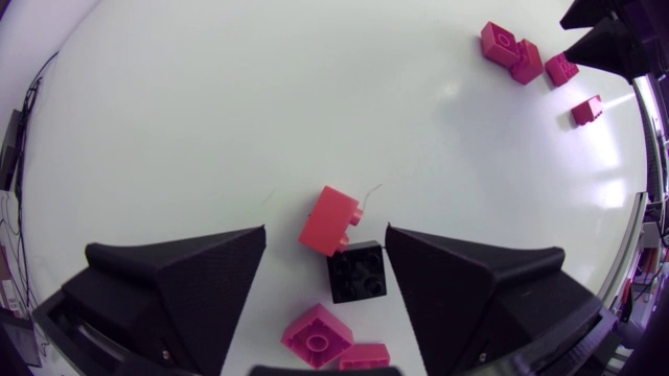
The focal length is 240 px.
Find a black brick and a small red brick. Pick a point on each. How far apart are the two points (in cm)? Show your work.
Black brick: at (359, 274), depth ≈ 12.0 cm
Small red brick: at (331, 220), depth ≈ 11.5 cm
Offset across the image ≈ 3.5 cm
Depth offset = 12.0 − 11.5 = 0.5 cm
Total distance = √(offset across the image² + depth offset²) = √(3.5² + 0.5²) = 3.5 cm
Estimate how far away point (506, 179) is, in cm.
14.4
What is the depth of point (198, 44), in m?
0.171
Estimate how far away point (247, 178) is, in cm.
15.1
